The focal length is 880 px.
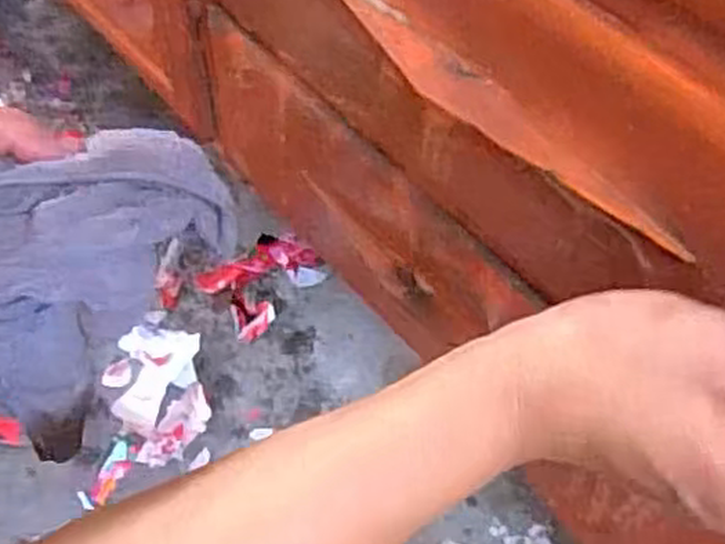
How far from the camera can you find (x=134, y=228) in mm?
344

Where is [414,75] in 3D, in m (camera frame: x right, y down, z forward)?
(0.023, -0.089, 0.400)

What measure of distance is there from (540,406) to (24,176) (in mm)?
209

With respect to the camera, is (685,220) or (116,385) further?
(116,385)

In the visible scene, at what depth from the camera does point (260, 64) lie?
0.576m

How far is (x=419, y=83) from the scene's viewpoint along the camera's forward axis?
1.310 feet

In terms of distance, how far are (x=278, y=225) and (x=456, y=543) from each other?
0.355 m

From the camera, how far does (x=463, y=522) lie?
2.489 feet

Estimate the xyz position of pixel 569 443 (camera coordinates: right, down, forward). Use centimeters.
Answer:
(6.7, 5.6, 29.7)

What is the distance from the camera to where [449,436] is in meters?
0.298

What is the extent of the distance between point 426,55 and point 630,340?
17.1cm

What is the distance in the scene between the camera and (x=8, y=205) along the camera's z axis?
1.063 ft

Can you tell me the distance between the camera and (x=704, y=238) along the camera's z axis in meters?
0.351

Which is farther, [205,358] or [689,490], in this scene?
[205,358]

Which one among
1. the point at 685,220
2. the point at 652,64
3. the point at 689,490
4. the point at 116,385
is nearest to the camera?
the point at 689,490

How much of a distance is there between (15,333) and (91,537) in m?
0.097

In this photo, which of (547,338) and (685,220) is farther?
(685,220)

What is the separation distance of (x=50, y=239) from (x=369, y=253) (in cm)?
28.5

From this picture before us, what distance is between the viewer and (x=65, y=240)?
0.333m

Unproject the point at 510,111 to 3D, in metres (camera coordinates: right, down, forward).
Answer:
(0.063, -0.069, 0.385)

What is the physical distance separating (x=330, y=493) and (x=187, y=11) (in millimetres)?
419

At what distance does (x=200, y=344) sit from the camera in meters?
0.845

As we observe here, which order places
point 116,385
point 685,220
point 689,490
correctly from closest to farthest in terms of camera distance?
point 689,490
point 685,220
point 116,385
